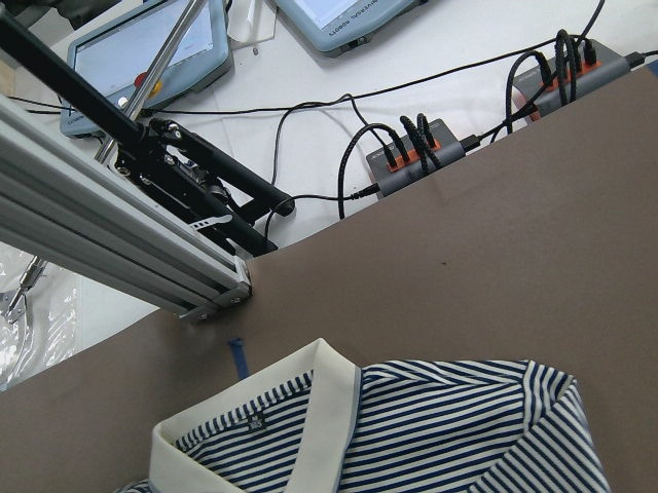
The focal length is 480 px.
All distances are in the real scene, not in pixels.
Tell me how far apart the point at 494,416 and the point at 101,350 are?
354mm

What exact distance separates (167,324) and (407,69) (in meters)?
0.411

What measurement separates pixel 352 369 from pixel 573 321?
15.9cm

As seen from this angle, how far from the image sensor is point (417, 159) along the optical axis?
19.63 inches

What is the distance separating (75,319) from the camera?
617mm

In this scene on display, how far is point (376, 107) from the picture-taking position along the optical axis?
0.584m

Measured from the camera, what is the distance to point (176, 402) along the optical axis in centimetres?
40.7

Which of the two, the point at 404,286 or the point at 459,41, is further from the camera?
the point at 459,41

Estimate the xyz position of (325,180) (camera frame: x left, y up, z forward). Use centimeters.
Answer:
(0.6, 7.7, 56.6)

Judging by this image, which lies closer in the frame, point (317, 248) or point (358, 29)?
point (317, 248)

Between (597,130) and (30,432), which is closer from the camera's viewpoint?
(597,130)

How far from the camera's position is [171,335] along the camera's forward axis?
432 mm

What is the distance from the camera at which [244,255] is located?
20.26 inches

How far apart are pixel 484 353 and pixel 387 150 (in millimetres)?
239

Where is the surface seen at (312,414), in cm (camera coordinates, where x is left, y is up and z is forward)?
(1.4, -12.7, 35.5)

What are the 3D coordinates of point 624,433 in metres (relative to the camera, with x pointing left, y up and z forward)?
(-0.183, -0.118, 0.295)

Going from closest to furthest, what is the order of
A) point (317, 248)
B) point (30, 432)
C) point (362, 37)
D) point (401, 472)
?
point (401, 472) → point (317, 248) → point (30, 432) → point (362, 37)

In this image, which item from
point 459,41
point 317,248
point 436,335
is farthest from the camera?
point 459,41

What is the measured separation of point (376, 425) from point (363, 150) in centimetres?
32.7

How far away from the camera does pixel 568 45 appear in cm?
42.8

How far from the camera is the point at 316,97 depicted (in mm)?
625

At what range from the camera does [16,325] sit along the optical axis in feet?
2.110

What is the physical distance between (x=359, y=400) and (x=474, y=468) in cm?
8.8
